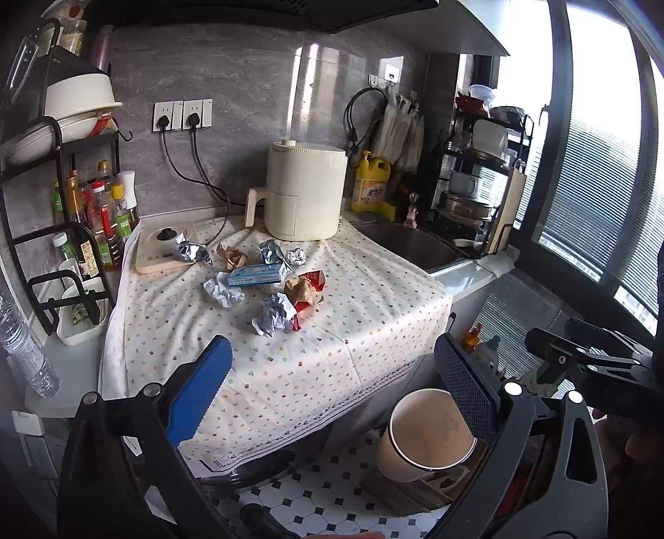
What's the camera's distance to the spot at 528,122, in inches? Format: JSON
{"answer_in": 24.4}
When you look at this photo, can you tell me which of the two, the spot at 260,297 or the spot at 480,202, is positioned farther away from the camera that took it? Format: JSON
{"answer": "spot at 480,202"}
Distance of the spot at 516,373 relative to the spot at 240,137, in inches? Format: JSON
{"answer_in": 56.5}
